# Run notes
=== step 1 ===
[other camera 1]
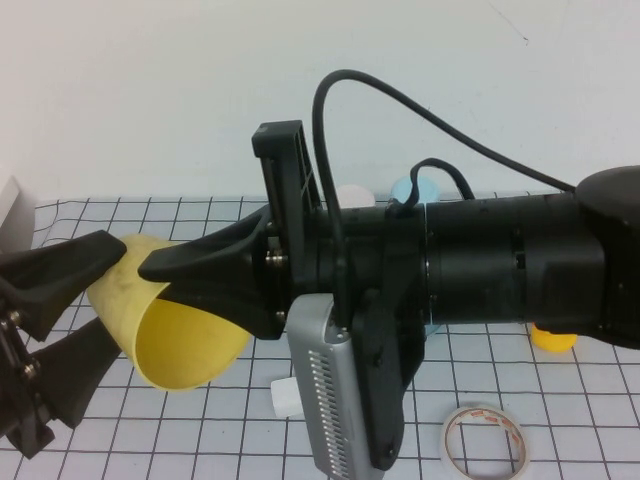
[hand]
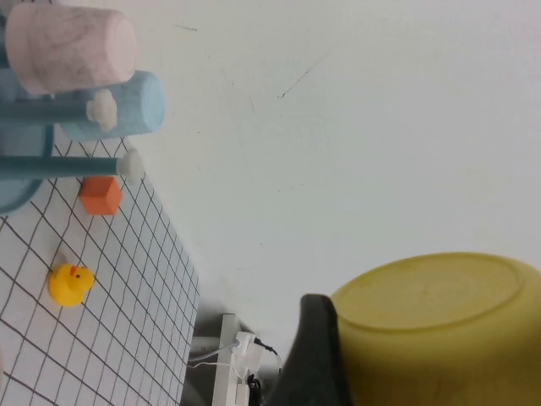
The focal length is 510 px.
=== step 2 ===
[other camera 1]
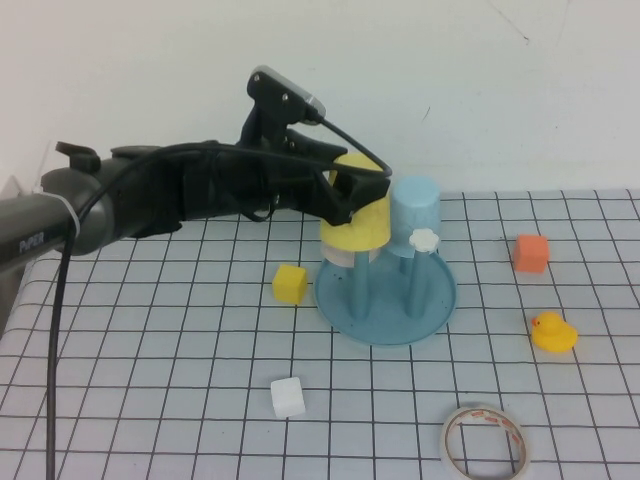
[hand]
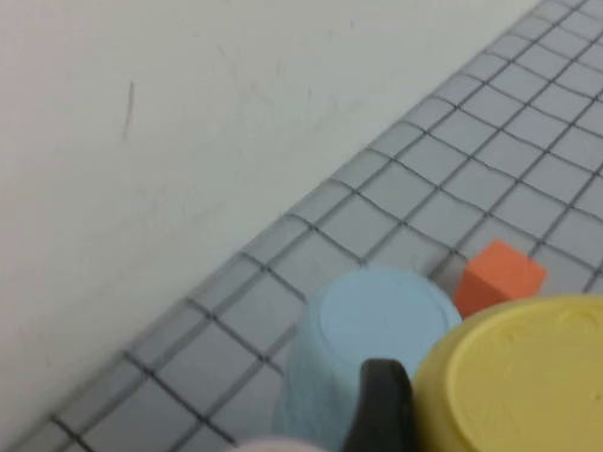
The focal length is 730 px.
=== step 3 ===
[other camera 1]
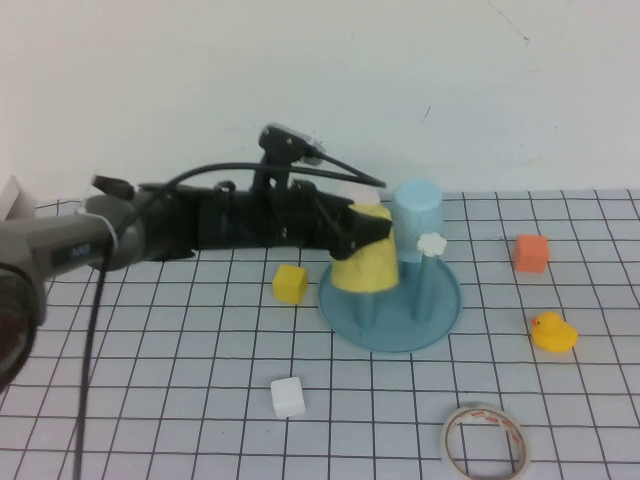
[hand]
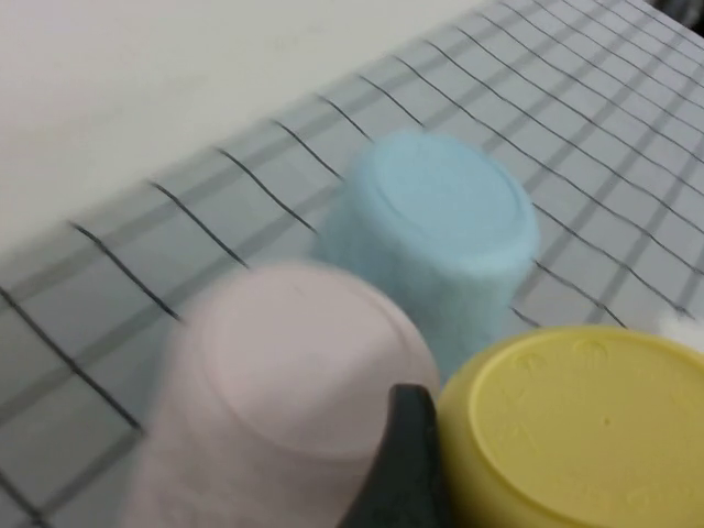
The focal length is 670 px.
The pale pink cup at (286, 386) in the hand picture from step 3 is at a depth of 5.8 inches.
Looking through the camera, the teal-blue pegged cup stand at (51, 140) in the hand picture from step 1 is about 22.9 inches away.
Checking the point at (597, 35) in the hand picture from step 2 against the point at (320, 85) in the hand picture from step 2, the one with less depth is the point at (320, 85) in the hand picture from step 2.
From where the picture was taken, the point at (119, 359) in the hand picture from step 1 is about 29.2 inches away.
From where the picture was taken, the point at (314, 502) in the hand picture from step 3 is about 5.6 inches away.
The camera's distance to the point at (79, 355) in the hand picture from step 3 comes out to 12.3 inches.
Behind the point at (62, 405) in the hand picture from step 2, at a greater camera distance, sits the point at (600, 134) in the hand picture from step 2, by 8.2 inches.
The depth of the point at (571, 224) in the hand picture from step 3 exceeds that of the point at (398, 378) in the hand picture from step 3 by 12.4 inches.
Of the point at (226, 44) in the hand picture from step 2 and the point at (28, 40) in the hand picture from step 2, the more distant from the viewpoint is the point at (226, 44) in the hand picture from step 2.
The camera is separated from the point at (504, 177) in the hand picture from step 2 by 22.5 inches.
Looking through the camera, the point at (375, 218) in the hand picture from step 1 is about 34.3 inches away.
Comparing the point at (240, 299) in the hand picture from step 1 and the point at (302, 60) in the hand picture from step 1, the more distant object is the point at (240, 299) in the hand picture from step 1.
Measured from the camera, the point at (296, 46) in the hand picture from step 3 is 16.9 inches away.
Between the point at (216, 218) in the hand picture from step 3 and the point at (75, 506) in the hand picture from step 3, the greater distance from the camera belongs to the point at (216, 218) in the hand picture from step 3.
